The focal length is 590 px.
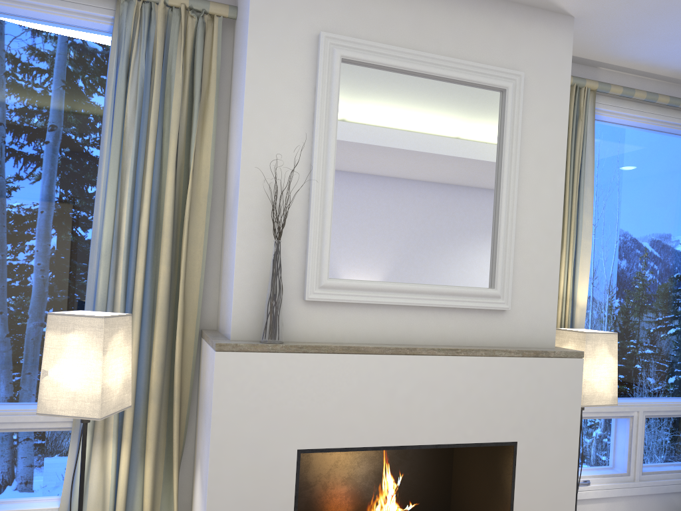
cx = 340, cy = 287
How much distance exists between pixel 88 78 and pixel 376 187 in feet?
3.92

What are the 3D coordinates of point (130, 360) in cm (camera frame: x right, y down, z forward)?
(-71, 25, 199)

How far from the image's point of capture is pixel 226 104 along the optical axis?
2.36 m

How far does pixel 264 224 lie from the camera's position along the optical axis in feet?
6.67

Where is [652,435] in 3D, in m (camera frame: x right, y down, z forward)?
(1.66, 0.79, 3.13)

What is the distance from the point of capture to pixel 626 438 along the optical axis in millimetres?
3078

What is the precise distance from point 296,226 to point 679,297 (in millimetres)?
2362

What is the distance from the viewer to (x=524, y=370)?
2.27 meters

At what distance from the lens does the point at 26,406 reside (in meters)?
2.21

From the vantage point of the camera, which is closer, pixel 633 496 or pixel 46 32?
pixel 46 32

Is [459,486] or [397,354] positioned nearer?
[397,354]

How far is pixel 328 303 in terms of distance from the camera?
2114mm

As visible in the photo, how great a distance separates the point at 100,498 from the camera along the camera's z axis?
2179mm

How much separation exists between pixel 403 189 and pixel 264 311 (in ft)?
2.27

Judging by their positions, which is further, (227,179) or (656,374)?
(656,374)

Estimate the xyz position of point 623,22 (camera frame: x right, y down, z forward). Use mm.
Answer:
(1176, -1100, 2448)

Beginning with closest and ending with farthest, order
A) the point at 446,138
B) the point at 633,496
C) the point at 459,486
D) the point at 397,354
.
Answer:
1. the point at 397,354
2. the point at 446,138
3. the point at 459,486
4. the point at 633,496

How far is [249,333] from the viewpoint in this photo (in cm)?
202

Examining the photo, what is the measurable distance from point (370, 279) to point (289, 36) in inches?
35.4

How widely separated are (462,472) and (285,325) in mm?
1149

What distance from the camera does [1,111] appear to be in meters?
2.18

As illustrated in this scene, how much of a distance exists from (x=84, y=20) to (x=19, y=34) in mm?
242

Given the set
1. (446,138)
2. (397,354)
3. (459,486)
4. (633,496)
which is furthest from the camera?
(633,496)
